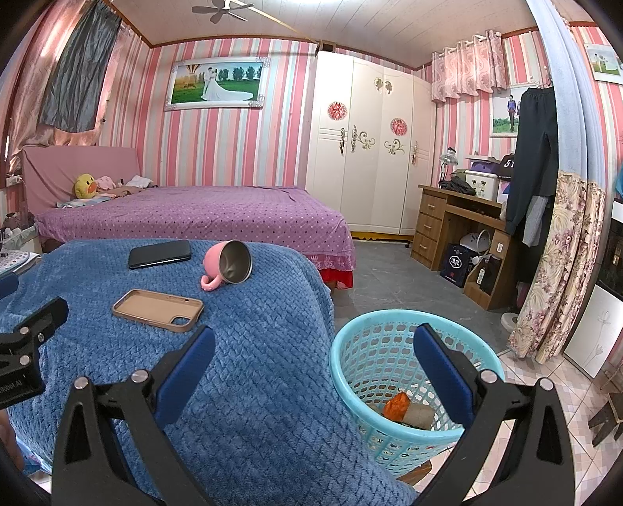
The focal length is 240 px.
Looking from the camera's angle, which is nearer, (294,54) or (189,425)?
(189,425)

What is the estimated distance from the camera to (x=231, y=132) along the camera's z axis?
8.810 ft

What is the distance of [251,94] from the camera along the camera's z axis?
254.0cm

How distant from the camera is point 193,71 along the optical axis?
223.5 cm

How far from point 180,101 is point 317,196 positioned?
7.360 feet

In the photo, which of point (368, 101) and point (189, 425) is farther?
point (368, 101)

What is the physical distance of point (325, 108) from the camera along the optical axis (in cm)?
225.0

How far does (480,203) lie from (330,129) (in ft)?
5.453

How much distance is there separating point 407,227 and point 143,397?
3.090m

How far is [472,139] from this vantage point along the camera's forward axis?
198.3 cm

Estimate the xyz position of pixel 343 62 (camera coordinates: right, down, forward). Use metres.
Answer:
(0.361, -2.153, 2.094)

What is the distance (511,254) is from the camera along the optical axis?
4.009 feet

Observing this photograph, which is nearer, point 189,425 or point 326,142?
point 189,425

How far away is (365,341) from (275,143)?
2.967m

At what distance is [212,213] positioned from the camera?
113.0 centimetres

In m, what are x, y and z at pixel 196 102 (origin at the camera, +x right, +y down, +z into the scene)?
(-1.476, -1.938, 2.422)

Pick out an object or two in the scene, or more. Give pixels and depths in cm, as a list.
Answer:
- tan phone case [155,309]: 31.2 cm
- wooden desk [458,229]: 190.2 cm
- orange scrap [396,404]: 37.2 cm
- light blue trash basket [352,374]: 37.0 cm

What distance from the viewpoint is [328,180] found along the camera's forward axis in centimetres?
251.5
